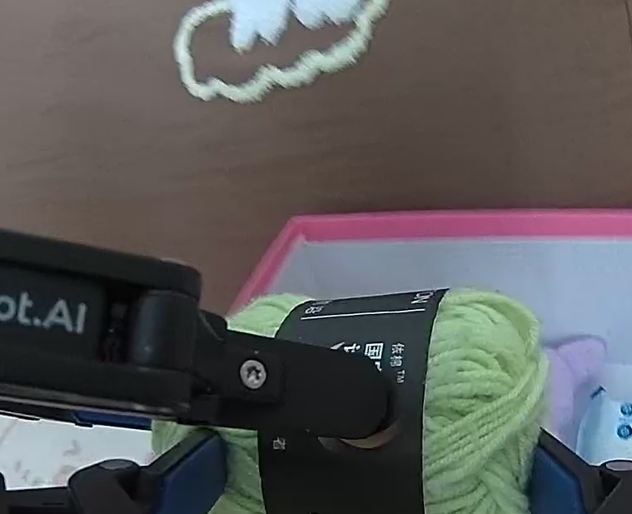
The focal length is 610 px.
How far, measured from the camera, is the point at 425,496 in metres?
0.117

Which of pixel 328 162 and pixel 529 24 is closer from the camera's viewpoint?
pixel 529 24

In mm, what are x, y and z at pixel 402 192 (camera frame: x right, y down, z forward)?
(45, -34, 320)

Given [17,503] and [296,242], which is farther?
[296,242]

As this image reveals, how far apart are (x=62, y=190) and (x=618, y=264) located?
386 mm

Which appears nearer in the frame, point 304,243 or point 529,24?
point 529,24

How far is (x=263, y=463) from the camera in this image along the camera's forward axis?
0.427 feet

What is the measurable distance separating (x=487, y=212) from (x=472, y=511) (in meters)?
0.198

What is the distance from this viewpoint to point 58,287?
0.074 m

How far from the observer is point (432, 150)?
0.304m

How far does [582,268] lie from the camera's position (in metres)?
0.288

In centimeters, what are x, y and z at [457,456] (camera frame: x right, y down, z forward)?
(2.8, 3.9, 11.6)

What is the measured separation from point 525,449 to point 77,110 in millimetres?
409

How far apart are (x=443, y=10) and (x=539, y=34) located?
47 millimetres

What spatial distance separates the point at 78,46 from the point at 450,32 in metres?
0.294

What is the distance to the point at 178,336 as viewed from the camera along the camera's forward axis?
0.081 metres

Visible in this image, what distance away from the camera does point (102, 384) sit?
7.4 centimetres

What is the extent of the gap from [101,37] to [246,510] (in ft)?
1.255

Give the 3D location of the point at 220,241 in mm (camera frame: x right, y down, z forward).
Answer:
(-61, -10, 392)

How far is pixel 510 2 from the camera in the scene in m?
0.261

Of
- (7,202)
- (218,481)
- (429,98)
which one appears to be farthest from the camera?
(7,202)

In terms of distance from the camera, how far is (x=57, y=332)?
0.073 m

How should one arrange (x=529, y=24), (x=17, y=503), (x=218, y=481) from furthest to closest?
(x=529, y=24)
(x=218, y=481)
(x=17, y=503)
